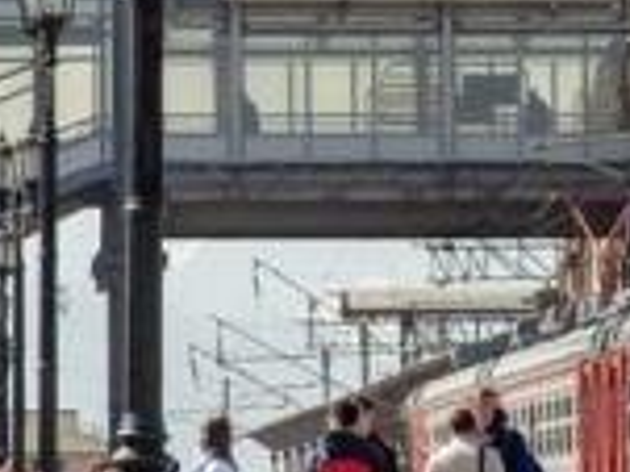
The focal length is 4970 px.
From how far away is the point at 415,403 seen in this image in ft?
227

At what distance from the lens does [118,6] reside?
78690 millimetres

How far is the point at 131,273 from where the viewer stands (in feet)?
57.1

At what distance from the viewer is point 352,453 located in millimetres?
29182

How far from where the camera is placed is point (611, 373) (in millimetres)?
49489

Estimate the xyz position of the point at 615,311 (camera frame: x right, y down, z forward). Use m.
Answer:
(3.06, 0.76, 50.62)

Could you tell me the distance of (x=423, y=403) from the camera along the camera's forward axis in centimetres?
6730

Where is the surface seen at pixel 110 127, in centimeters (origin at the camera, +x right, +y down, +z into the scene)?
(-318, -169, 7778)

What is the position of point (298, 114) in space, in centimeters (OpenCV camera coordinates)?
(-27, -194, 8007)

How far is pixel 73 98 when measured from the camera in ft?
258

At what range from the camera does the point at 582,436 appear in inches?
2042

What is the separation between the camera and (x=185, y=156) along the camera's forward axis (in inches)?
3136
